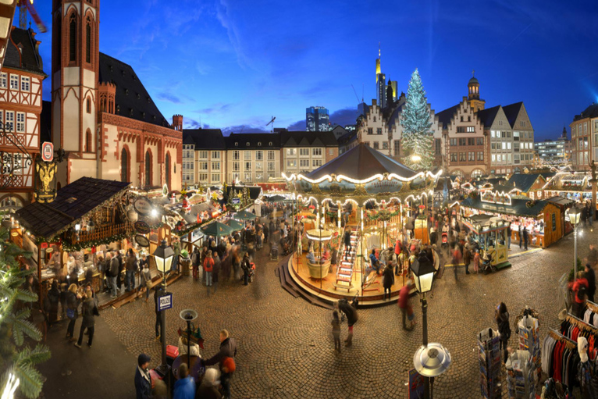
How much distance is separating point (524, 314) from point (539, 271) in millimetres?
8174

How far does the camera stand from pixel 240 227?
15.9m

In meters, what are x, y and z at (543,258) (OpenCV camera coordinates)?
(11.55, 2.80, 14.27)

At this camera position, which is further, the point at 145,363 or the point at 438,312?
the point at 438,312

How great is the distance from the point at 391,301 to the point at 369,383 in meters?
4.20

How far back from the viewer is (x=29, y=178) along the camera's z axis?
1960cm

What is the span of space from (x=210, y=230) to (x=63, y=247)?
18.4ft

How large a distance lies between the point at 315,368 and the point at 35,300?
541 centimetres

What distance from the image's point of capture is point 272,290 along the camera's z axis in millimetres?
11629

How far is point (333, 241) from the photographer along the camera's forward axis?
15199 millimetres

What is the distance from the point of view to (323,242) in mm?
14706

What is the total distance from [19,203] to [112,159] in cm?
792

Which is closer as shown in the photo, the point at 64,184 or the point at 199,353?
the point at 199,353

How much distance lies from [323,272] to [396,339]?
441cm

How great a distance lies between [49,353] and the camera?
3245mm

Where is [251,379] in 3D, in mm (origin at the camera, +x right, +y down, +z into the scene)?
(-1021, 3869, 6516)

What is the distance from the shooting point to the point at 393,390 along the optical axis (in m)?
6.09

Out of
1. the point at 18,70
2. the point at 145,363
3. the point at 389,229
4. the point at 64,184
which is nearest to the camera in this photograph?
the point at 145,363

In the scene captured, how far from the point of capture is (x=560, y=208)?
1820 cm

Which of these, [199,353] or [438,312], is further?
[438,312]

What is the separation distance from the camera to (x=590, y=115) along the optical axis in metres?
47.5

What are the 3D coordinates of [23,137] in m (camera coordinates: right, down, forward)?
(-17.66, -3.94, 19.32)

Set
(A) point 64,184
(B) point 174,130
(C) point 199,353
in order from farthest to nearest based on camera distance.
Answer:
1. (B) point 174,130
2. (A) point 64,184
3. (C) point 199,353
